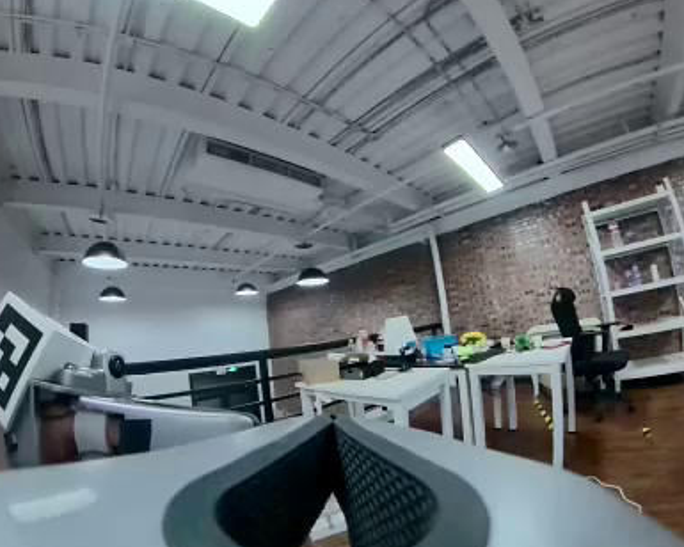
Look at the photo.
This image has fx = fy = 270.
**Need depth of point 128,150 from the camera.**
Point 128,150 sits about 2.21 m away.

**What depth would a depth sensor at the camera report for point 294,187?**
About 2.92 m.

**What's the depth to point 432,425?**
It's about 2.41 m away.

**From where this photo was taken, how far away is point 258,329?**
About 7.30 m.

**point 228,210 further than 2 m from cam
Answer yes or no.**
Yes

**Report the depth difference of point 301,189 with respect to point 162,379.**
-2.52 m, approximately.

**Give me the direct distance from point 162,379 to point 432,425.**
Approximately 6.21 m.

